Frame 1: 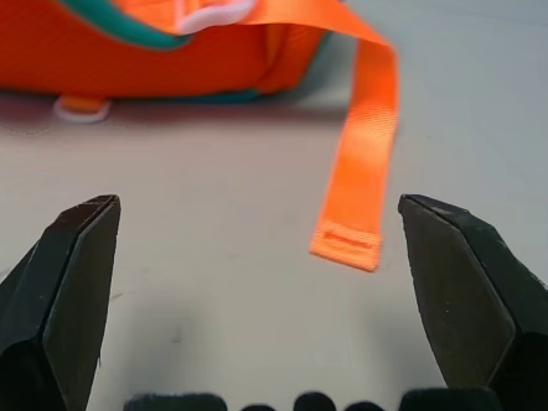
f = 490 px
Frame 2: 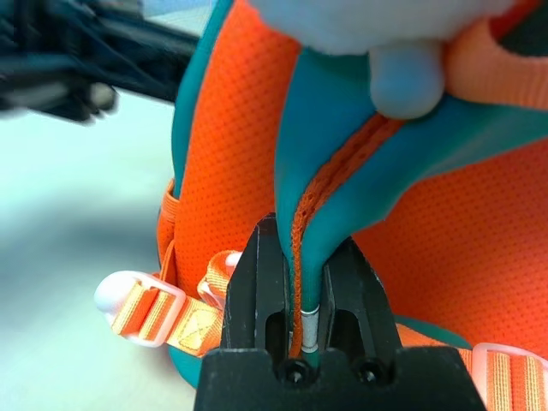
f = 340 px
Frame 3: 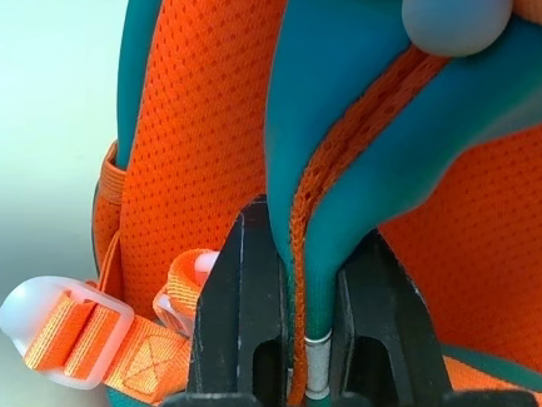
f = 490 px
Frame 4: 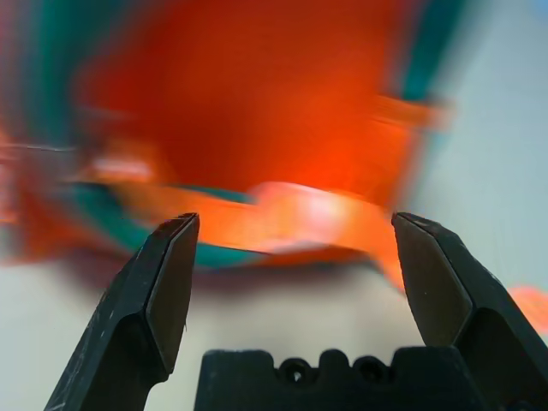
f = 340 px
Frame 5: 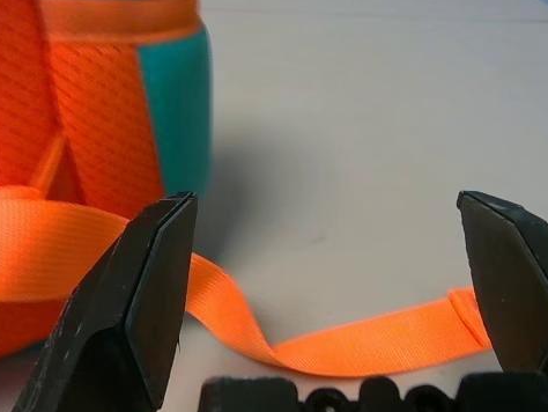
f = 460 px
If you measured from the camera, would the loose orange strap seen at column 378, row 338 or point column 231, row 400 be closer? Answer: point column 231, row 400
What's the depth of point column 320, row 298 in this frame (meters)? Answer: 0.190
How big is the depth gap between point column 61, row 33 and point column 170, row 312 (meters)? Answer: 0.026
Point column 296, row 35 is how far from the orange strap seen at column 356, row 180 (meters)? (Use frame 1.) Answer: 0.079
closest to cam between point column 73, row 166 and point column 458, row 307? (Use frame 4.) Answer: point column 458, row 307
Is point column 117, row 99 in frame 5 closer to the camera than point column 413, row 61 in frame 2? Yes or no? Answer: no
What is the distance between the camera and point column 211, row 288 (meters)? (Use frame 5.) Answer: 0.172
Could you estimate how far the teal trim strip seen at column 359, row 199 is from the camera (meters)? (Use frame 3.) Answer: 0.085
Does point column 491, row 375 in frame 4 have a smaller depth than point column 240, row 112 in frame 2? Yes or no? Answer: yes
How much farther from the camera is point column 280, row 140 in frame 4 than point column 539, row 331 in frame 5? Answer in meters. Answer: 0.113
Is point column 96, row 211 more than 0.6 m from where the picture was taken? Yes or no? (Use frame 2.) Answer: no
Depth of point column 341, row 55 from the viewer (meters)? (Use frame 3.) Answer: 0.077
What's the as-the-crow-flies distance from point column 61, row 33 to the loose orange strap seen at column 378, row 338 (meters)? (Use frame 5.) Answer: 0.149
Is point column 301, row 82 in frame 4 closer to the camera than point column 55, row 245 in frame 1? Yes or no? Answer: no
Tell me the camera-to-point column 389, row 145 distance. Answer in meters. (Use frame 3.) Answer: 0.079
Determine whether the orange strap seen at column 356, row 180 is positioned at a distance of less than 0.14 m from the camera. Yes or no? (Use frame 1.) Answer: no
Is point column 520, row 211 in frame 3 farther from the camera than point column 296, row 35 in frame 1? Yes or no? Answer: no
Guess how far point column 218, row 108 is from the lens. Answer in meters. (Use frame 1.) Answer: 0.272
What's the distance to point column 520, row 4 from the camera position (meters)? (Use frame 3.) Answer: 0.065
